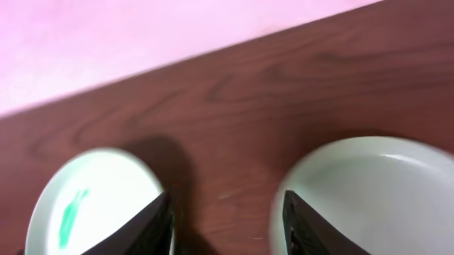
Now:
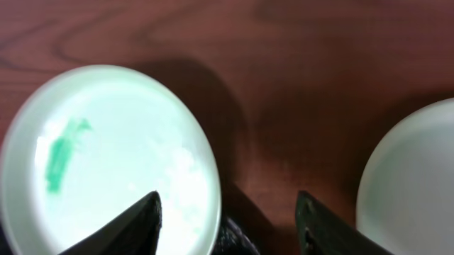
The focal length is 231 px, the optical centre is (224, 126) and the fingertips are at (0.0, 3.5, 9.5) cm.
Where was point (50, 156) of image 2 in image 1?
[63, 219]
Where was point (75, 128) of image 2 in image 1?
[80, 197]
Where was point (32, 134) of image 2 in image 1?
[50, 204]
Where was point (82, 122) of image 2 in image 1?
[84, 192]
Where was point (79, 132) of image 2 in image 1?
[82, 199]
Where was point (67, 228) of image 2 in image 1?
out of view
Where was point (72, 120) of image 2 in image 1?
[78, 191]
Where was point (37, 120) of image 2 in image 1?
[54, 193]
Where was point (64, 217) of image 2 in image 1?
out of view
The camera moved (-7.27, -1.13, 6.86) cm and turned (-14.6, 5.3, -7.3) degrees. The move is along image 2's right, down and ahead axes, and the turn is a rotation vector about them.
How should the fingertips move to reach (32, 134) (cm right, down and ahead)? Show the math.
Same point in image 1: (50, 204)
Lens distortion: small
With the camera's turn undone = (50, 204) rotated by (14.6, -5.3, 7.3) degrees = (17, 122)
Shift in x = 17 - 32 = -15 px
Pixels from centre = 17 - 224 = -207 px
Depth = (focal length · move right - pixels from centre · move ahead) / shift = (231 · (-7.27) - (-207) · 6.86) / (-15) = (-1679.37 - (-1420.02)) / (-15) = -259.35 / (-15) = 17.3 cm
Right of the camera ≈ -14.6 cm
Down from the camera ≈ 0.6 cm
From the fingertips = (right, down, depth) - fingertips = (-14.6, 0.6, 17.3) - (0.0, 3.5, 9.5) = (-14.6, -2.9, 7.8) cm
Between the fingers? no
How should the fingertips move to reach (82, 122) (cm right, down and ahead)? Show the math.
Same point in image 1: (84, 192)
Lens distortion: small
With the camera's turn undone = (84, 192) rotated by (14.6, -5.3, 7.3) degrees = (54, 114)
Shift in x = 54 - 82 = -28 px
Pixels from centre = 54 - 224 = -170 px
Depth = (focal length · move right - pixels from centre · move ahead) / shift = (231 · (-7.27) - (-170) · 6.86) / (-28) = (-1679.37 - (-1166.2)) / (-28) = -513.17 / (-28) = 18.3 cm
Right of the camera = (x - centre x) · depth / focal length = (82 - 224) · 18.3 / 231 = -11.2 cm
Down from the camera = (y - centre y) · depth / focal length = (122 - 126) · 18.3 / 231 = -0.3 cm
From the fingertips = (right, down, depth) - fingertips = (-11.2, -0.3, 18.3) - (0.0, 3.5, 9.5) = (-11.2, -3.8, 8.8) cm
Between the fingers? no
